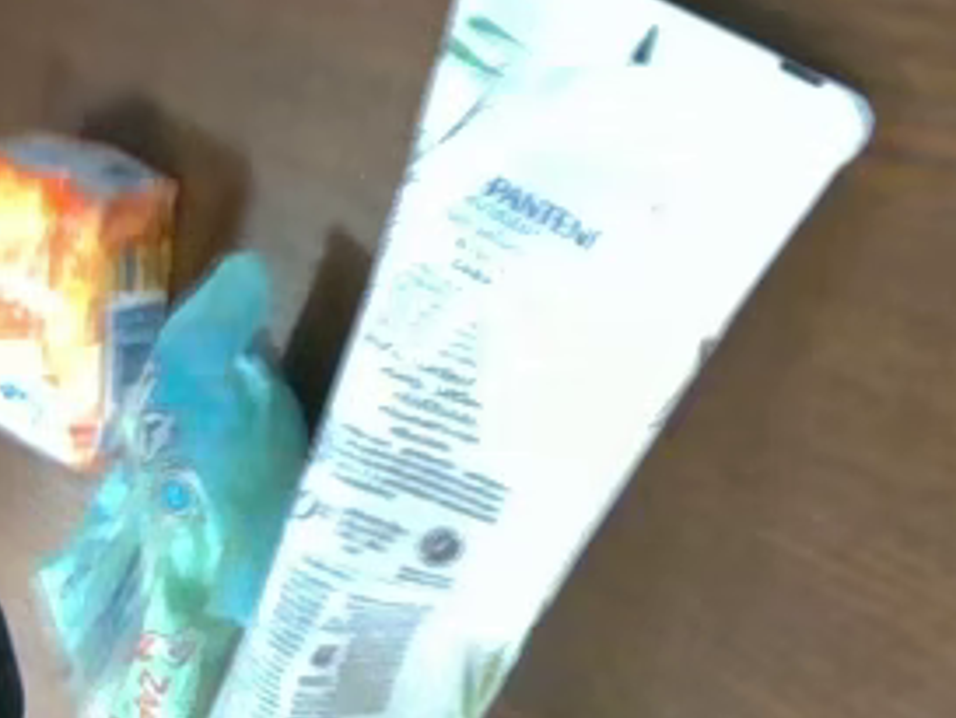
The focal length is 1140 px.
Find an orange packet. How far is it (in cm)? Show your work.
Pixel: (71, 208)
Edges: (42, 453), (79, 140)
Size in pixels = √((79 - 42)² + (453 - 140)²) = 315 px
Actual size ≈ 8.3 cm
Depth = focal length × actual size / size in pixels = 1140 × 8.3 / 315 = 30.0 cm
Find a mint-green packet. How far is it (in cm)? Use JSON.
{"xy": [148, 583], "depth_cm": 24.6}
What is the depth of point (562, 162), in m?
0.20
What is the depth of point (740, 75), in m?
0.19
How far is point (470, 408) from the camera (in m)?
0.20
